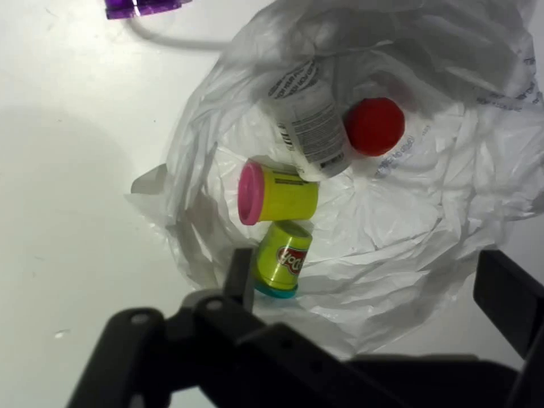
<question>So how far away from us is the point at (199, 135) in this picture, in inches? Answer in JSON.</question>
<answer>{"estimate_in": 12.6}</answer>
<question>Give me the direct distance from the point at (332, 387) to the point at (199, 135). Measure in inches. Answer in JSON.</question>
<answer>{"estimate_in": 10.5}</answer>
<question>How far is the point at (305, 86) from where the picture was taken, in inches? Answer in JSON.</question>
<answer>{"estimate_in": 10.6}</answer>
